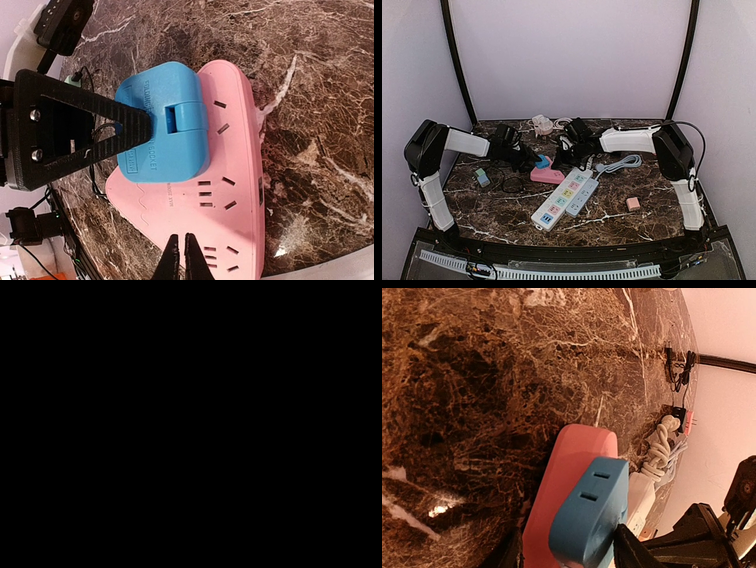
The plug at (163, 131) is at a depth of 0.103 m.
Point (86, 228) is at a depth of 0.319 m.
Point (255, 71) is at a depth of 0.123 m.
Point (189, 186) is at a depth of 0.116 m.
Point (76, 225) is at a depth of 0.358 m.
